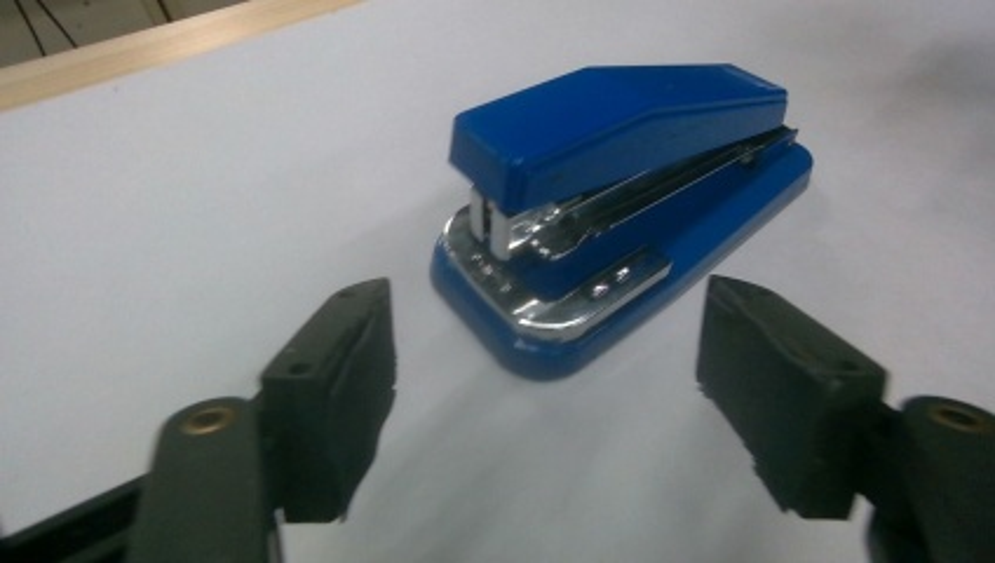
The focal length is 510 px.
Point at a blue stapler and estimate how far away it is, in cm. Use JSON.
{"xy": [630, 163], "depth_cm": 11.9}
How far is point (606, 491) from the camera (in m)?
0.114
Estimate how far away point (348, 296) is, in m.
0.088
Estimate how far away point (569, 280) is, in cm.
13.0
